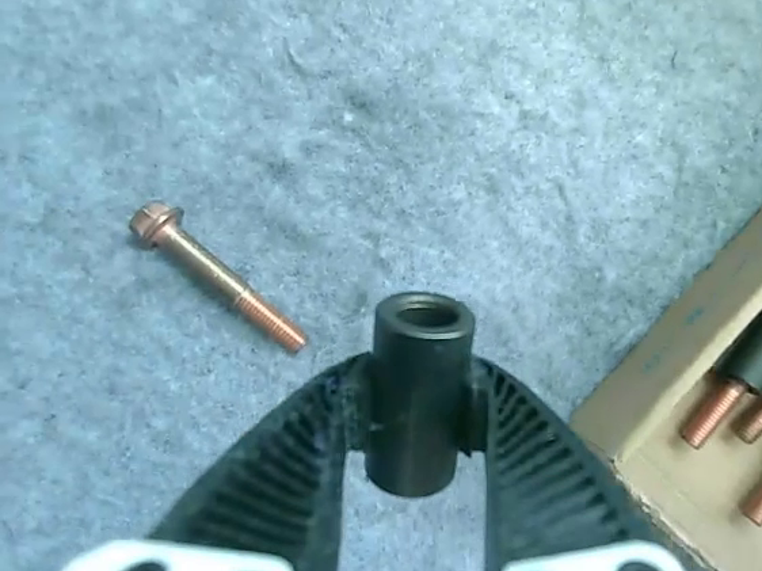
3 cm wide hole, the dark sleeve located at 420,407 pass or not Yes.
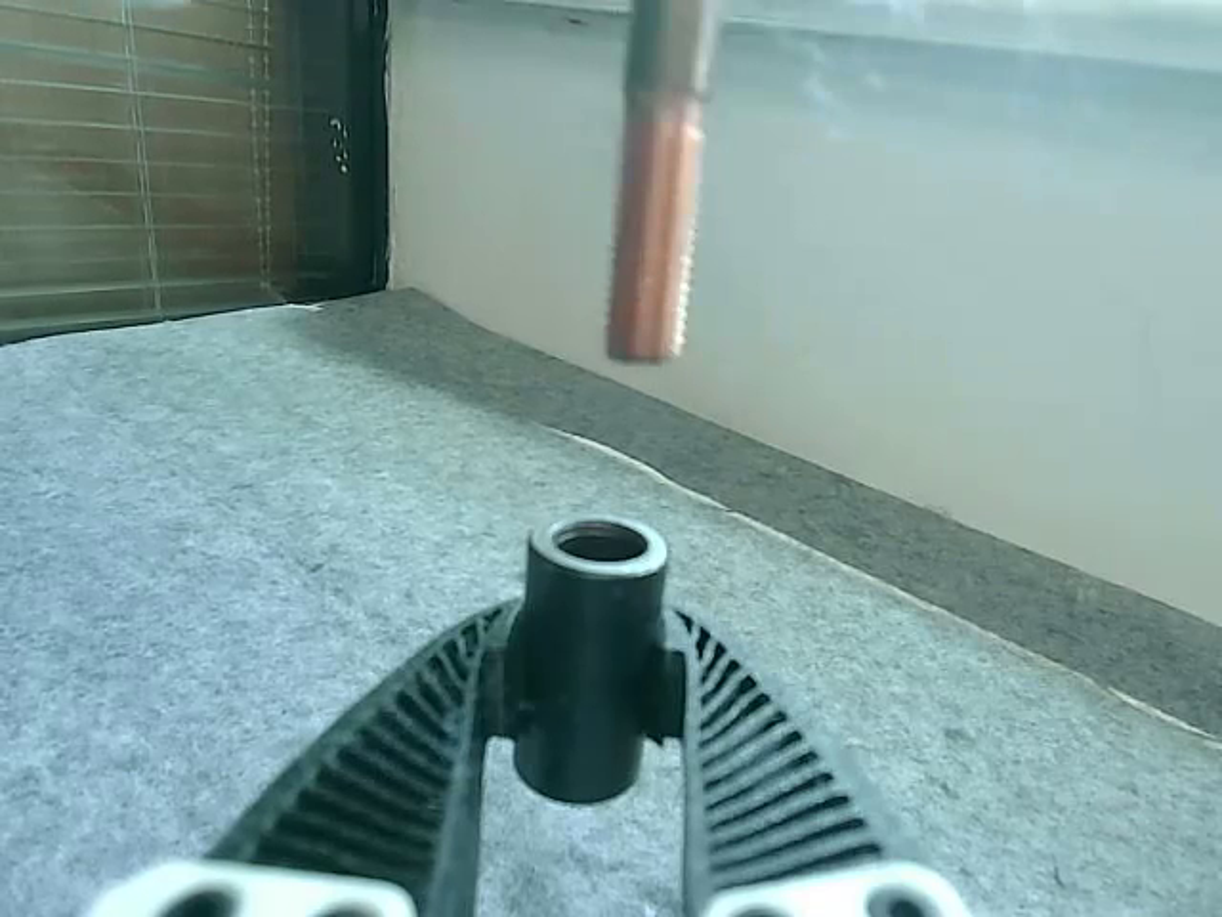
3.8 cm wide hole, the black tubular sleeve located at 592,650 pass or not Yes.
